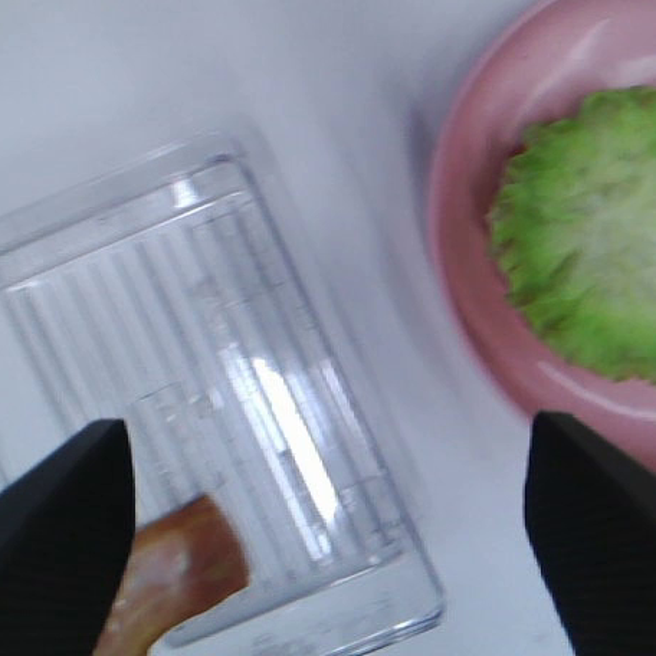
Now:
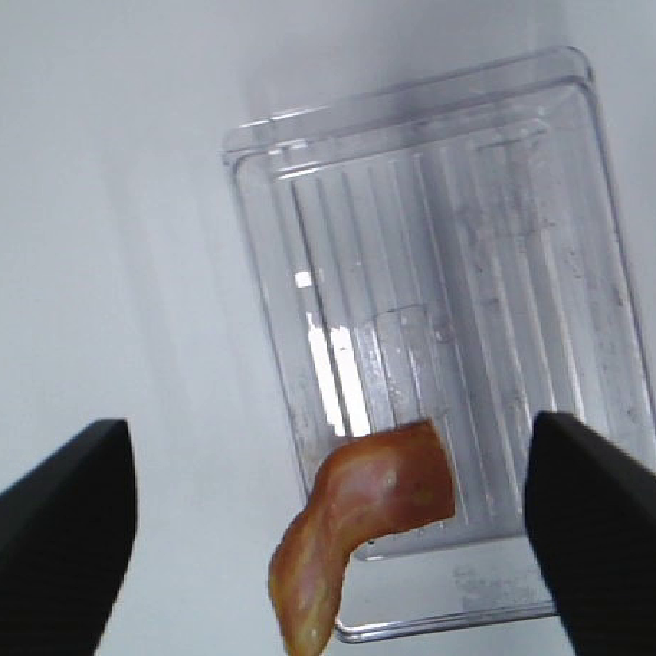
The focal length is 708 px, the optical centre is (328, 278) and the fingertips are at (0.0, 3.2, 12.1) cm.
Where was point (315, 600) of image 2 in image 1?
out of view
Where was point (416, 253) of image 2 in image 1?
[159, 336]
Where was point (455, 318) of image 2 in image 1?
[211, 391]
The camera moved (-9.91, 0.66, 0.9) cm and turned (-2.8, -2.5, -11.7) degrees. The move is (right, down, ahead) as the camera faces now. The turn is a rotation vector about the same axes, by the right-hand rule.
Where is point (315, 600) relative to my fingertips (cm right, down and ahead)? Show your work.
Same point in image 1: out of view, so can't triangulate
Depth ≈ 24.5 cm
Right of the camera ≈ -0.4 cm
Down from the camera ≈ 11.0 cm
Offset = (right, down, depth) - fingertips = (-0.4, 11.0, 24.5) - (0.0, 3.2, 12.1) = (-0.4, 7.8, 12.4) cm
Would closing now pinch that exact spot? no
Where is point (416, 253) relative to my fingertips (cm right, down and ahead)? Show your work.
Same point in image 1: (159, 336)
Lens distortion: small
Corrected for the turn = (159, 336) rotated by (2.8, 2.5, 11.7) degrees = (187, 269)
Parallax in x = 187 - 416 = -229 px
Pixels from centre = 187 - 328 = -141 px
Depth = (focal length * move right - pixels from centre * move ahead) / parallax = (708 * (-9.91) - (-141) * 0.9) / (-229) = (-7016.28 - (-126.9)) / (-229) = -6889.38 / (-229) = 30.1 cm
Right of the camera = (x - centre x) * depth / focal length = (416 - 328) * 30.1 / 708 = 3.7 cm
Down from the camera = (y - centre y) * depth / focal length = (253 - 278) * 30.1 / 708 = -1.1 cm
Offset = (right, down, depth) - fingertips = (3.7, -1.1, 30.1) - (0.0, 3.2, 12.1) = (3.7, -4.3, 18.0) cm
Would closing now pinch that exact spot? no
